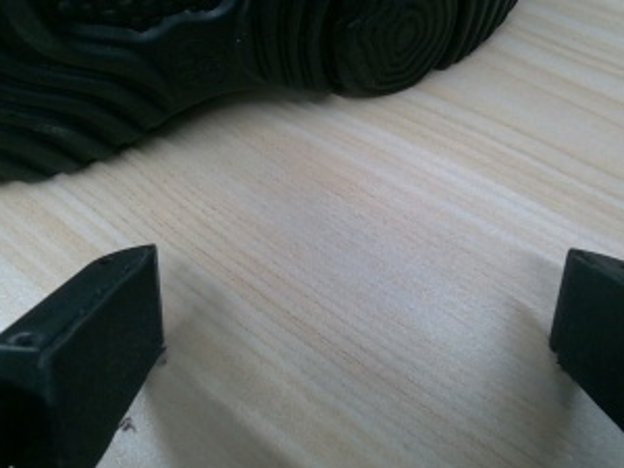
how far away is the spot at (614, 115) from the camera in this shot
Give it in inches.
5.1 inches
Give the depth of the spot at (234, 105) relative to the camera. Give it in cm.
13.2 centimetres
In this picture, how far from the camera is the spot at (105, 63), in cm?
9.7 centimetres
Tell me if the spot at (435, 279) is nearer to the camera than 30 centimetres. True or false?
True
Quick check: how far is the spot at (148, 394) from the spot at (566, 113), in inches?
5.2 inches
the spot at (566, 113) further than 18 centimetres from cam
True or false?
False
